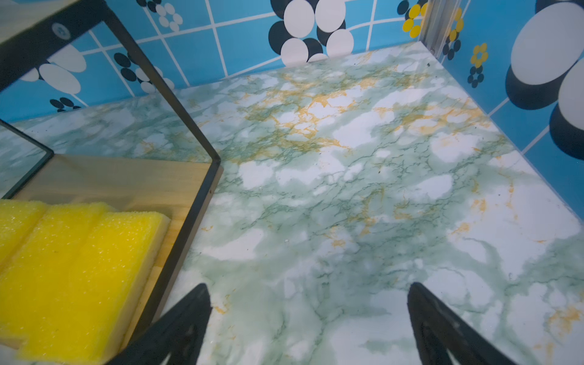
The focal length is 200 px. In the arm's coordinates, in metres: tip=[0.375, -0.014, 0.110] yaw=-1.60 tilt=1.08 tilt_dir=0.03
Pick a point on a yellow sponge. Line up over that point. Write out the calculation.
Yellow sponge: pixel (80, 335)
Where the gripper would land: (318, 310)
Gap right in the image ≈ -0.185 m
Gap up in the image ≈ -0.015 m
Image right, in the arm's axes = (cos(yaw), sin(yaw)) = (cos(-1.60), sin(-1.60)) = (-0.029, -1.000)
Image up, in the arm's axes = (-sin(yaw), cos(yaw)) = (1.000, -0.029)
Move = gap right * image right + gap up * image up = -0.185 * (-0.029, -1.000) + (-0.015) * (1.000, -0.029) = (-0.010, 0.185) m
New position = tip + move = (0.375, -0.014) + (-0.010, 0.185) = (0.365, 0.171) m
Distance to move = sqrt((-0.010)^2 + 0.185^2) = 0.185 m
Lined up already (within 0.02 m)? 0.185 >= 0.02, so no
